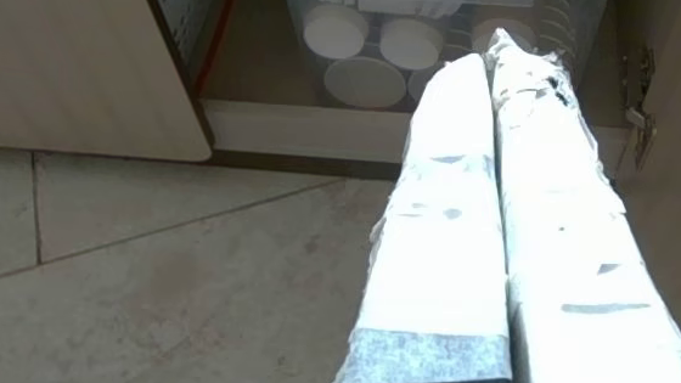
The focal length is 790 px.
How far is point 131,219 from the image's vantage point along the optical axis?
85.6 cm

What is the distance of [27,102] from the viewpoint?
2.532ft

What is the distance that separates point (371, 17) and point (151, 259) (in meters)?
0.345

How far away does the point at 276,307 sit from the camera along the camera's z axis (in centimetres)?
78.9

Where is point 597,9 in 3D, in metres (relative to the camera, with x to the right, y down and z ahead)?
(0.216, -0.152, 0.622)

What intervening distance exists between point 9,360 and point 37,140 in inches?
8.54

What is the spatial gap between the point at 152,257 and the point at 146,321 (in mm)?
69

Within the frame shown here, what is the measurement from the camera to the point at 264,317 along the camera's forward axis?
0.785 metres

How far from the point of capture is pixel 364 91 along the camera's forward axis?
0.767 meters

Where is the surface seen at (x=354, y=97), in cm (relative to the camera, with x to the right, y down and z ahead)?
(1.6, -9.4, 77.6)

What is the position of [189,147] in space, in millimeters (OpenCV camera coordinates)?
(-149, -45, 803)

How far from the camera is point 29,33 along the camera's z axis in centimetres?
66.8

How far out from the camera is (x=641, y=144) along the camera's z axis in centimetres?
65.9

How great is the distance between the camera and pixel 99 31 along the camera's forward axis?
25.56 inches

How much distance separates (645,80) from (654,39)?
0.133ft

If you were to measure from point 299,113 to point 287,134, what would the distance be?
0.033 meters

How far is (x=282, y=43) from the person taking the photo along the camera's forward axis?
33.27 inches
